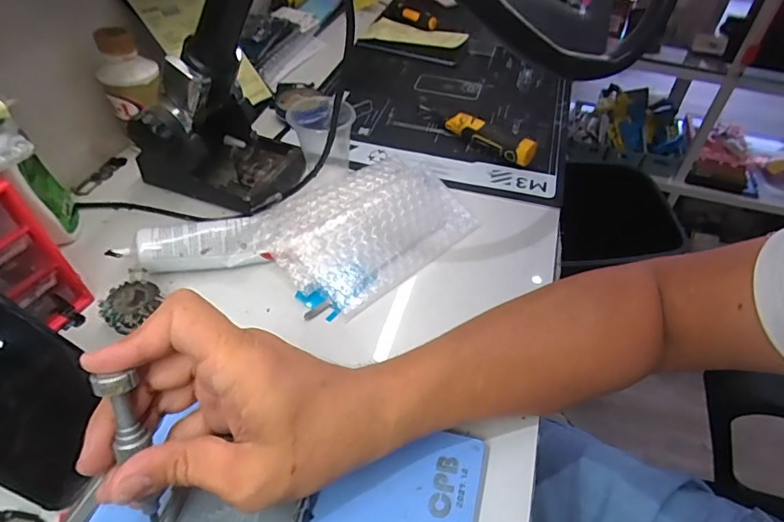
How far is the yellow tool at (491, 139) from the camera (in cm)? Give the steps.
Edges: (445, 120), (534, 157)
Actual size across the view ≈ 11.5 cm
Size in the image = √((534 - 445)² + (157 - 120)²) = 96 px
Focal length ≈ 470 px
Distance from the camera = focal length × actual size / size in the image = 470 × 11.5 / 96 = 56.3 cm
